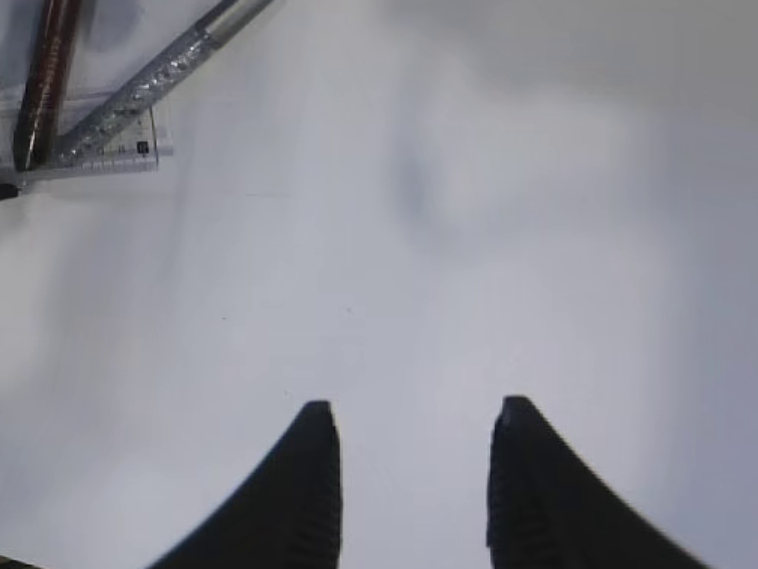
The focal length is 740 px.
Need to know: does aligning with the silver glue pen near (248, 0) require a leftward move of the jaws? Yes.
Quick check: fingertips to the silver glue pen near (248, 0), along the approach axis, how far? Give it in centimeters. 22.6 cm.
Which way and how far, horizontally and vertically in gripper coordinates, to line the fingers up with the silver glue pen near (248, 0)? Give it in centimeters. 6.2 cm left and 4.6 cm up.
